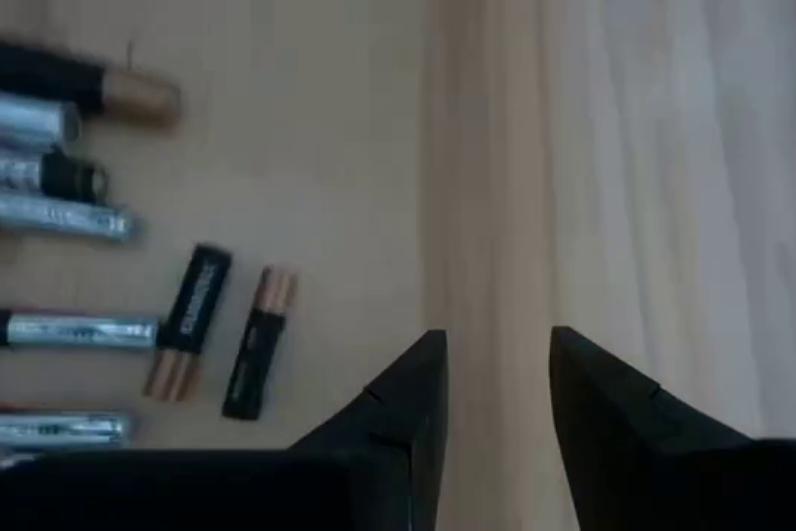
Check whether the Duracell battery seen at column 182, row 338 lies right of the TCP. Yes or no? no
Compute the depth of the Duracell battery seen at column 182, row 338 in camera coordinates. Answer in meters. 0.125
